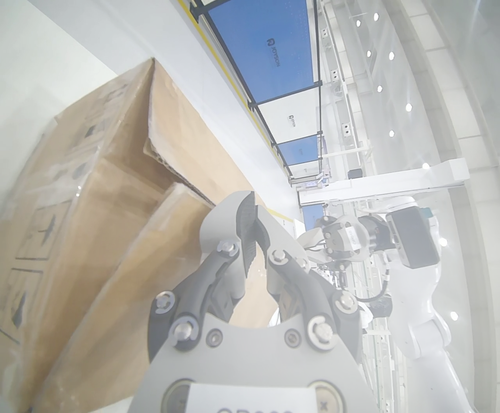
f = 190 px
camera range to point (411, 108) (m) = 4.78
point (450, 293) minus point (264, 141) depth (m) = 0.89
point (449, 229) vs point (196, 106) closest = point (196, 106)
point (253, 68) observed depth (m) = 2.36
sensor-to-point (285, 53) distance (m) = 2.18
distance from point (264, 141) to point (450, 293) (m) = 6.25
